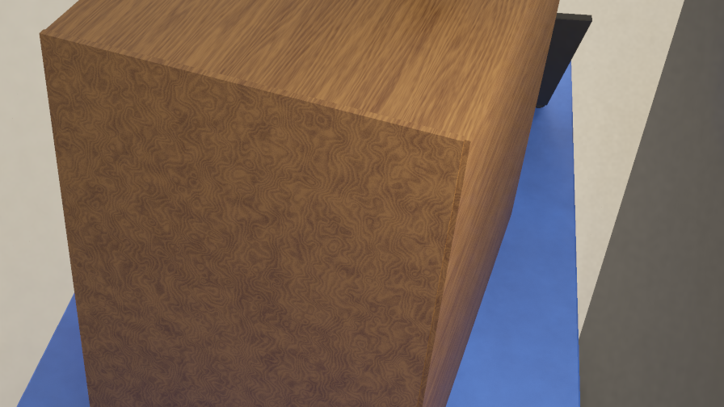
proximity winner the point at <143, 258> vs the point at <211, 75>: point at <211, 75>
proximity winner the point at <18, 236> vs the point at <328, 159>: point at <328, 159>
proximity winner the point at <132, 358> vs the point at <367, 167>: point at <367, 167>
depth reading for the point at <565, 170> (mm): 1274
